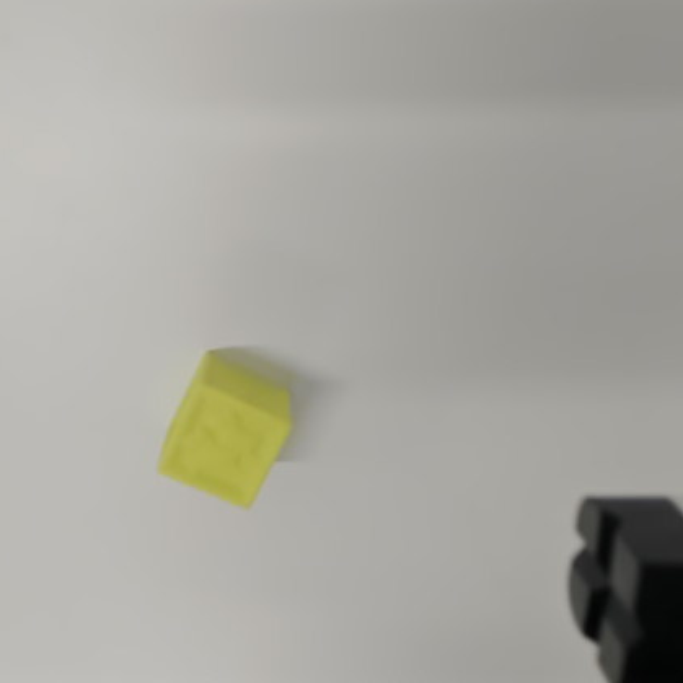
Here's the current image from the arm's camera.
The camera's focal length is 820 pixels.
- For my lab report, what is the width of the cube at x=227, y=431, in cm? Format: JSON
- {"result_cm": 6}
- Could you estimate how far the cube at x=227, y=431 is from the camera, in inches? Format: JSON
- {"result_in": 17}
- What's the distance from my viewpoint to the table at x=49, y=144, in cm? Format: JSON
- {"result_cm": 44}
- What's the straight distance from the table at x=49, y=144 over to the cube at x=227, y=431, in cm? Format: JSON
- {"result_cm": 18}
